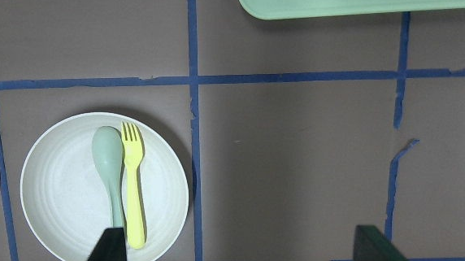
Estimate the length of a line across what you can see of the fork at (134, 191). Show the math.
Actual size ~ 15.5 cm
Edges: (131, 124), (138, 248)
Size in pixels = sqrt((138 - 131)**2 + (248 - 124)**2) = 124 px
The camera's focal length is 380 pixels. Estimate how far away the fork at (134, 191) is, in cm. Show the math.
Depth = focal length * actual size / size in pixels = 380 * 15.5 / 124 = 47.5 cm
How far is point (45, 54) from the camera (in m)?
0.44
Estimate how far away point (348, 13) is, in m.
0.41
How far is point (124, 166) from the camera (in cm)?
45.9
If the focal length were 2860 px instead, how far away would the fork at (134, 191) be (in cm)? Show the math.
Depth = focal length * actual size / size in pixels = 2860 * 15.5 / 124 = 357.5 cm
